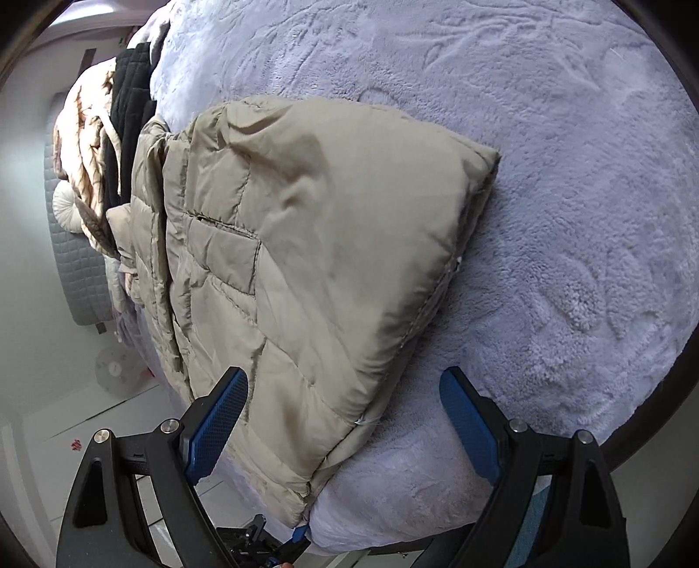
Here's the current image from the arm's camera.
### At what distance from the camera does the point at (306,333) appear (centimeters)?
12.0 cm

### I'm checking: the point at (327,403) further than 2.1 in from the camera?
yes

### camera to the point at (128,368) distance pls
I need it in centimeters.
169.1 cm

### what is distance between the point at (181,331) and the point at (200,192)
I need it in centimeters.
22.5 cm

